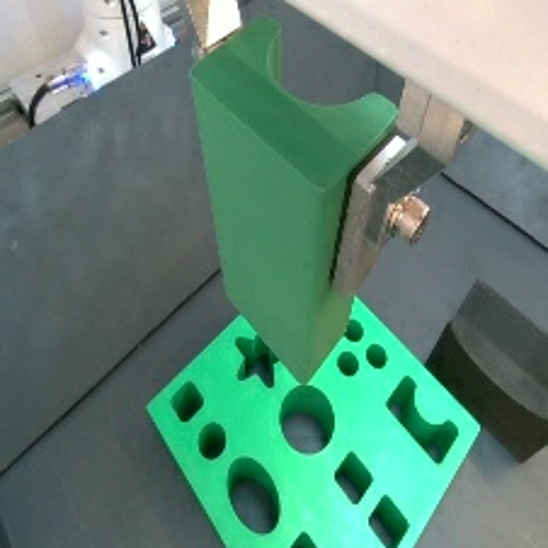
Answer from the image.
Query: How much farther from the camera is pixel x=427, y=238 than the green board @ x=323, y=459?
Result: 0.202 m.
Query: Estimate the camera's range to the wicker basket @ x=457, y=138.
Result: Not in this picture.
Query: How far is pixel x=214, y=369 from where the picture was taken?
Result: 0.386 m.
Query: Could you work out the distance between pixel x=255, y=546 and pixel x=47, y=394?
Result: 0.243 m.
